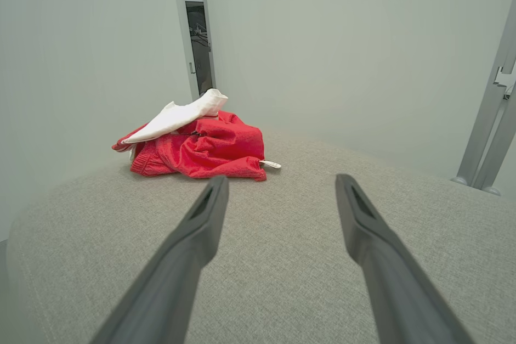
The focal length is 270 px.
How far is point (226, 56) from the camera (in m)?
1.109
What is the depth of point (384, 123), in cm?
75.0
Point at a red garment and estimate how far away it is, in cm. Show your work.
Position in the image: (217, 146)
Endpoints: (198, 178), (200, 119)
Apparent span = sqrt((200 - 198)^2 + (178 - 119)^2) = 59 px
Physical span ≈ 9.6 cm
Depth = focal length * physical span / apparent span = 270 * 9.6 / 59 = 43.9 cm
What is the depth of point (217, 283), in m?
0.258
